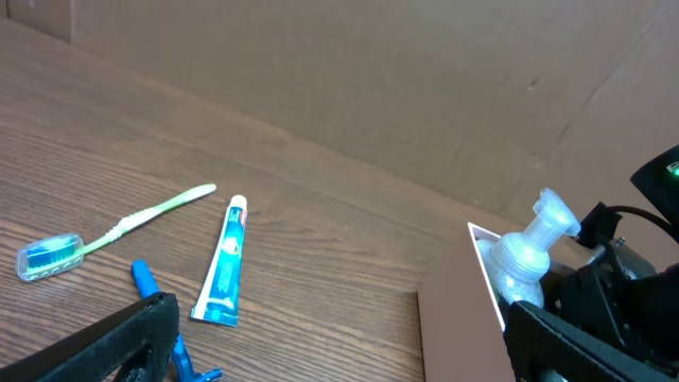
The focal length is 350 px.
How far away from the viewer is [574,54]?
0.52 metres

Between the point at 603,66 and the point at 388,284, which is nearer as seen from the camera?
the point at 388,284

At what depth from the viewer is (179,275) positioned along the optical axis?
281 mm

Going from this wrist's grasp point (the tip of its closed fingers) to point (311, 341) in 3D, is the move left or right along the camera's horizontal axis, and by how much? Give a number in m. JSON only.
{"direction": "left", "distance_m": 0.023}

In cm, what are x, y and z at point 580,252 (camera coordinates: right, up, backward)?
(47.6, -11.9, -67.6)

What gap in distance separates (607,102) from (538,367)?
635 mm

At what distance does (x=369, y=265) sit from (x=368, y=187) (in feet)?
0.59

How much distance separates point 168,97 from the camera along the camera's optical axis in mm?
530

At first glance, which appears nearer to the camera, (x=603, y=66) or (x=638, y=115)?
(x=603, y=66)

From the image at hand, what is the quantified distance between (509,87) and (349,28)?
0.886 ft

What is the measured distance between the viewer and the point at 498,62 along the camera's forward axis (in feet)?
1.73

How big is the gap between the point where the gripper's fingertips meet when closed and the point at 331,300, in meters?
0.24

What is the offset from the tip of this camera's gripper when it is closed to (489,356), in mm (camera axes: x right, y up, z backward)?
(101, -76, -134)

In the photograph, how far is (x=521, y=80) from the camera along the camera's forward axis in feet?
1.77

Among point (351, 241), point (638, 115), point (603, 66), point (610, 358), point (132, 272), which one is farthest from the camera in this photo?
point (638, 115)

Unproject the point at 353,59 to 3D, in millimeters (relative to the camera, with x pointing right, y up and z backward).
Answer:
(21, 206, -535)

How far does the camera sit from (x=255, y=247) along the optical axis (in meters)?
0.34

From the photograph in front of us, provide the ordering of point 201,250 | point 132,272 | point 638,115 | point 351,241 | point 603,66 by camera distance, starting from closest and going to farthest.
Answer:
point 132,272
point 201,250
point 351,241
point 603,66
point 638,115

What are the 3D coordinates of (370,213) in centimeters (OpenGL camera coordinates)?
(4.2, -3.0, -48.2)

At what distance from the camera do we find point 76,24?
532 millimetres

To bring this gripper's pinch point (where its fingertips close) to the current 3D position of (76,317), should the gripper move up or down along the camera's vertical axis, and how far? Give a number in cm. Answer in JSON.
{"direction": "down", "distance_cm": 4.9}

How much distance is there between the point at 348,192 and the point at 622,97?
46.7 centimetres

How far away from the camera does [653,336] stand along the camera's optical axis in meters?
0.23

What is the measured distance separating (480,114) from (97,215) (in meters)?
0.54

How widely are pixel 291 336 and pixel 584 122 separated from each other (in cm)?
58.2

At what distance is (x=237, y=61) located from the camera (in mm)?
545

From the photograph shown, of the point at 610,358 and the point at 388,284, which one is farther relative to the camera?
the point at 388,284
